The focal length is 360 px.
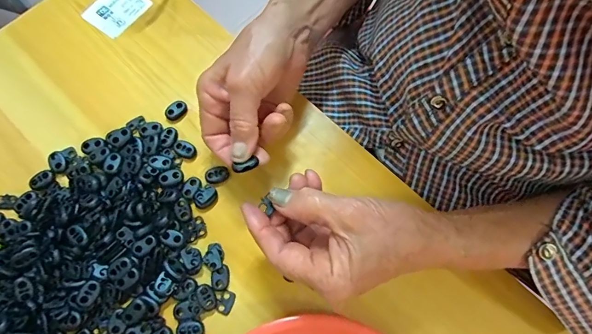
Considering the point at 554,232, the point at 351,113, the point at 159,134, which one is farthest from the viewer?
the point at 351,113

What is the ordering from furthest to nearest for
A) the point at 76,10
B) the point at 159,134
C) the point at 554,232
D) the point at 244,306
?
the point at 76,10 > the point at 159,134 > the point at 244,306 > the point at 554,232

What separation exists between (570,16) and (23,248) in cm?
40.6

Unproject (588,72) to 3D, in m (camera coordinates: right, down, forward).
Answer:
(0.168, -0.054, 0.208)

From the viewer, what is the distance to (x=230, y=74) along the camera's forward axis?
0.272 meters

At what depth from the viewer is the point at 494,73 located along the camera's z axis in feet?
0.872

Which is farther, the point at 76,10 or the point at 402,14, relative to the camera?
the point at 76,10

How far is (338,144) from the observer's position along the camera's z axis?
1.157 ft

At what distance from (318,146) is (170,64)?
0.215 m

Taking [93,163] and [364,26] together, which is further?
[364,26]

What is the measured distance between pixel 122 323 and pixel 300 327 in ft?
0.463

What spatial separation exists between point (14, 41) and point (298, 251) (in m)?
0.384

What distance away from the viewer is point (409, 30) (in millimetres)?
300

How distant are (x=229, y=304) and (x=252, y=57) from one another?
0.199 m

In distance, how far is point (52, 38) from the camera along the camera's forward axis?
41.4cm

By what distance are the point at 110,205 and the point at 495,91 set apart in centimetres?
32.1

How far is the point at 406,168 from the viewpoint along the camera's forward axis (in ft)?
1.134

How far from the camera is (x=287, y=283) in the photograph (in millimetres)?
309

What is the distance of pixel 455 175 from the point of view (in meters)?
0.334

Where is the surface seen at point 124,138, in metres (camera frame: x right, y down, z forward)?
(-0.157, -0.026, 0.331)

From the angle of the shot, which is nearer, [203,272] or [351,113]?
[203,272]

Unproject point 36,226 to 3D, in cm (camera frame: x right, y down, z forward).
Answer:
(-21.6, 4.9, 30.2)

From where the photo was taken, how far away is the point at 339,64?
37.4 centimetres
